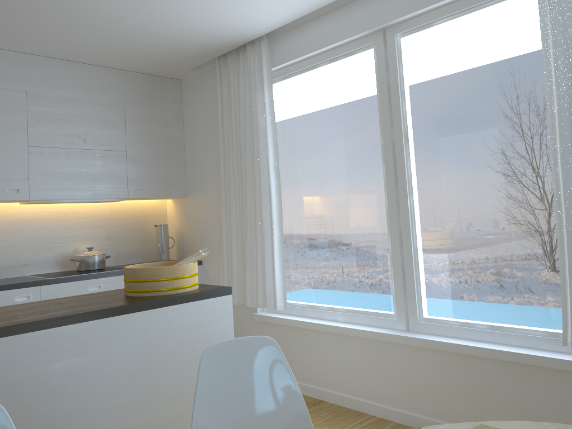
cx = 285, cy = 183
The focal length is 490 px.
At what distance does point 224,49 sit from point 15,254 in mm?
2391

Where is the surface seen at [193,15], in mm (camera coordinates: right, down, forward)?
(-632, -1143, 3377)

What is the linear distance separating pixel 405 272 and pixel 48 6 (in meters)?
2.79

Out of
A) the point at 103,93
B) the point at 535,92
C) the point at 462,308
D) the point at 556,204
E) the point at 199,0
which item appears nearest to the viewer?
the point at 556,204

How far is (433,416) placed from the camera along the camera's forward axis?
2.85 m

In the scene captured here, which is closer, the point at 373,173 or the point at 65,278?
the point at 373,173

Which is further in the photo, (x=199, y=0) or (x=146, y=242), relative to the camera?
(x=146, y=242)

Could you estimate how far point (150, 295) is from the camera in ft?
7.87

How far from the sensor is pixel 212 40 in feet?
12.6

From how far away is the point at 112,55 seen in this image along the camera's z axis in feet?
13.3

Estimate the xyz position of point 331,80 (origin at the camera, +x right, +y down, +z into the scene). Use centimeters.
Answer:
(33, -74, 355)

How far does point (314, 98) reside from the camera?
3672mm

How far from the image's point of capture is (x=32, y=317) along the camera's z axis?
200 cm

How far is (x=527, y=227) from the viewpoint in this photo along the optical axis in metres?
2.57

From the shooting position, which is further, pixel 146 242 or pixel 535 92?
pixel 146 242

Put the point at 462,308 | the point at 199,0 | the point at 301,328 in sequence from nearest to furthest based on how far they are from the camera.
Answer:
1. the point at 462,308
2. the point at 199,0
3. the point at 301,328

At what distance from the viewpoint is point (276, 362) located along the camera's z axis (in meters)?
1.64

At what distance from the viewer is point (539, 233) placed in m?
2.53

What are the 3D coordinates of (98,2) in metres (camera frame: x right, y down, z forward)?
(-1.17, -1.13, 3.09)

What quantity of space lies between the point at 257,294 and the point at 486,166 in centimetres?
194

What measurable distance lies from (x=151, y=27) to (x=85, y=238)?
6.65 feet

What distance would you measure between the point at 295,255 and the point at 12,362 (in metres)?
2.26

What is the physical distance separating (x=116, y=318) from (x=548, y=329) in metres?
2.09
